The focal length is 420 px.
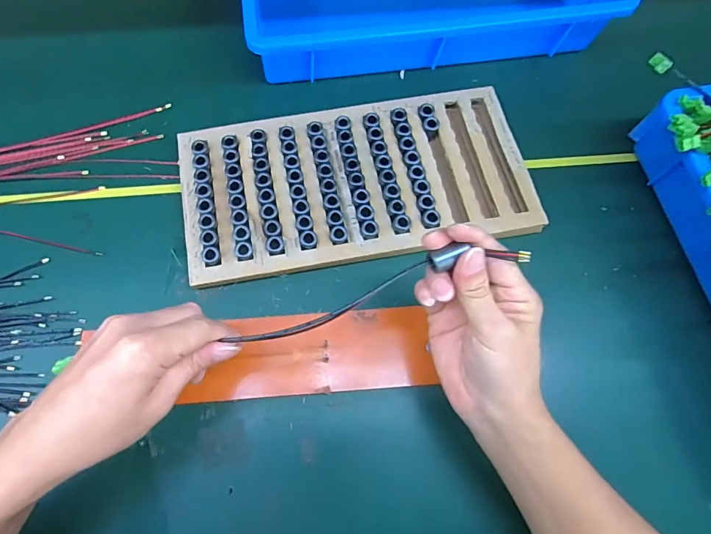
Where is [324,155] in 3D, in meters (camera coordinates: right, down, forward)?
(-0.035, -0.118, 0.439)

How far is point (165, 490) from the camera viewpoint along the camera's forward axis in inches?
14.38

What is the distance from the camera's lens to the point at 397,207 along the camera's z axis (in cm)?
42.9

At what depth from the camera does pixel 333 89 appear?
0.520 metres

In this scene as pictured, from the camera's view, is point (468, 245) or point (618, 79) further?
point (618, 79)

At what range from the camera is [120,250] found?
41.8 cm

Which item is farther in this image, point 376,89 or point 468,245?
point 376,89

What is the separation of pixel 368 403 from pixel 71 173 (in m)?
0.399

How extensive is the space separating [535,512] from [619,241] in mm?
285

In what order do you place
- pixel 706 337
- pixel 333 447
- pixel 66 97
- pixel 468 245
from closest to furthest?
pixel 468 245, pixel 333 447, pixel 706 337, pixel 66 97

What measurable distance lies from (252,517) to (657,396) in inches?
14.87

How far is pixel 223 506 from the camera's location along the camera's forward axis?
1.202 feet

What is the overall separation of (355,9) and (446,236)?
1.289 feet

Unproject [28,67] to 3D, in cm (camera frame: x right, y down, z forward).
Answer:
(-41.1, -25.1, 47.6)

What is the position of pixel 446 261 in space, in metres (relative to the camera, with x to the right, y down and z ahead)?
(0.062, -0.005, 0.309)

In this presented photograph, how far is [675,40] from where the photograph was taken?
0.520m

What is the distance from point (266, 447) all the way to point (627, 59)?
58.5 centimetres

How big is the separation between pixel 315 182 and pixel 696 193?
0.352 m

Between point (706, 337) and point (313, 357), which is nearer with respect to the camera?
point (313, 357)

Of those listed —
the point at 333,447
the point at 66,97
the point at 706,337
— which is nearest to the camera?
the point at 333,447

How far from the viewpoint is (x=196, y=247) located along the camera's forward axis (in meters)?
0.406

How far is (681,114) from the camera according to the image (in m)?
0.414

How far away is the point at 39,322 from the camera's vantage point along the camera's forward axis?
388mm
